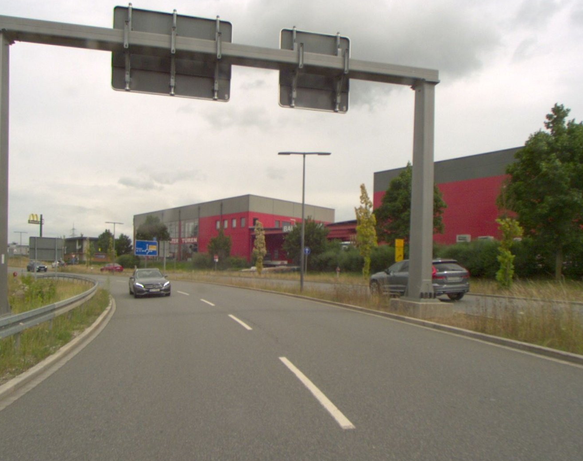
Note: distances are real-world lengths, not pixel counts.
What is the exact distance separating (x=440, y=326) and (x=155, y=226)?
221 ft

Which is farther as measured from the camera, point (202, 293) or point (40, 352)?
point (202, 293)

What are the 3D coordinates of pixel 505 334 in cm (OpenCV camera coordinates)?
(402, 201, 807)

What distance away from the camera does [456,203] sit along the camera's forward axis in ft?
140

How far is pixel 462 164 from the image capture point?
42.7 meters

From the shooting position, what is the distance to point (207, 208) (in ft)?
235

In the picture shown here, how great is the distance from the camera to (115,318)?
12834 mm

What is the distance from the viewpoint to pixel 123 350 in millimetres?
7812

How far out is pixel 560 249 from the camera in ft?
79.6

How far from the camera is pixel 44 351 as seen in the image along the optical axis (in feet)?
23.4

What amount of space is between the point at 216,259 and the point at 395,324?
49.1 m

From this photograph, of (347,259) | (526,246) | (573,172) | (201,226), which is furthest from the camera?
(201,226)

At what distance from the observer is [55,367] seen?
247 inches

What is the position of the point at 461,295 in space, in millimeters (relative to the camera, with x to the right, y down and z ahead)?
(5515, 2216, 13998)

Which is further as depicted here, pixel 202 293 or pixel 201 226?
pixel 201 226

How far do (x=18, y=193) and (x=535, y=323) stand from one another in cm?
1195

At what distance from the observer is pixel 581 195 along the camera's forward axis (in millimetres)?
23330

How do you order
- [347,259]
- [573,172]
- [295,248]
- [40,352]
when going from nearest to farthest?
[40,352] < [573,172] < [347,259] < [295,248]

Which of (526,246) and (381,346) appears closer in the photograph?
(381,346)

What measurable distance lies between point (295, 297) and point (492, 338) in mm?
10207

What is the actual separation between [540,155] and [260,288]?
55.5ft

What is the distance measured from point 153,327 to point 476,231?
37.2 metres

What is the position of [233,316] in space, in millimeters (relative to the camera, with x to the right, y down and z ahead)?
(-1895, 2762, 12479)
